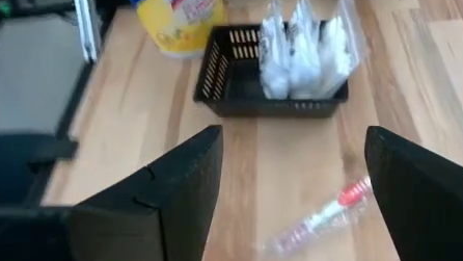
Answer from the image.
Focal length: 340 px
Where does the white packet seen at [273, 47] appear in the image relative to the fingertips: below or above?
above

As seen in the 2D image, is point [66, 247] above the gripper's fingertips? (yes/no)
no

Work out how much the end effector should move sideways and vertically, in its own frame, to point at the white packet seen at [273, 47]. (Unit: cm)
0.1 to the left and 3.2 down

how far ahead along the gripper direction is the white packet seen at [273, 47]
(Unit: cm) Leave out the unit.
23.8

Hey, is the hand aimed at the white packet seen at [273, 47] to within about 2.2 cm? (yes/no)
no

